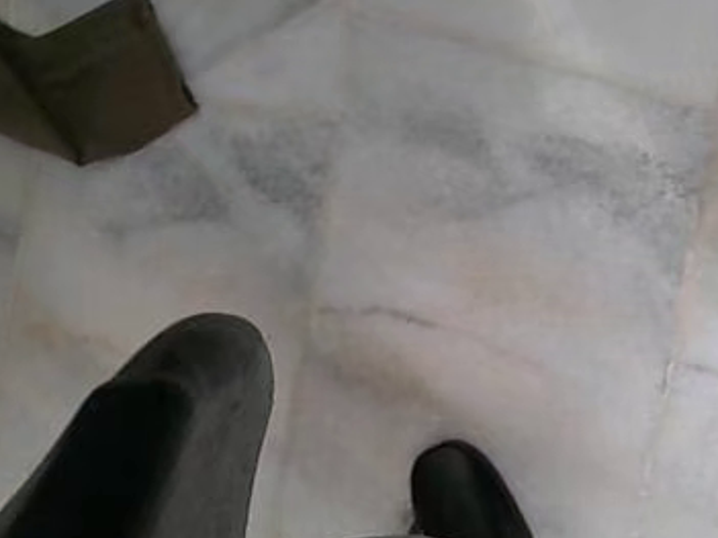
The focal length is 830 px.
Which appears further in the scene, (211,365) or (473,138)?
(473,138)

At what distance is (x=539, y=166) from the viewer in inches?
24.77

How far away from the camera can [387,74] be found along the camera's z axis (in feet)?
2.166

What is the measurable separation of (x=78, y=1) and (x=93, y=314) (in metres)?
0.265

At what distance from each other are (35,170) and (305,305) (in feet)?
0.870

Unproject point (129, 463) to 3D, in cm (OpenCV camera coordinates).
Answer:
(-1.8, 1.5, 6.5)

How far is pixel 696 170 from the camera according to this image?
0.605m

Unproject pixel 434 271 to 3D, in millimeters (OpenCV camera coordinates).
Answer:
(61, 2, 639)

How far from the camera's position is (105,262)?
0.699 m

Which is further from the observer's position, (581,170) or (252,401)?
(581,170)

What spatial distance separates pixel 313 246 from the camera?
66.1 centimetres

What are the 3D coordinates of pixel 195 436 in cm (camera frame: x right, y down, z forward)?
(-1.4, 1.4, 7.1)

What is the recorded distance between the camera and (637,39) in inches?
24.46

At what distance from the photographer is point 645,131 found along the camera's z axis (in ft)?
2.016

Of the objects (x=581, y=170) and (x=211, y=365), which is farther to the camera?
(x=581, y=170)

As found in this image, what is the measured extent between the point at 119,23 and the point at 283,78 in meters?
0.148

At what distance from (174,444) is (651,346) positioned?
0.583 m

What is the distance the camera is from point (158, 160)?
0.697m

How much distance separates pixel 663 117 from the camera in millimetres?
613

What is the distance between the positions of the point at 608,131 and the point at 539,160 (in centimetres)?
5.6

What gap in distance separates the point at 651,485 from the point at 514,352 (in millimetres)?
141
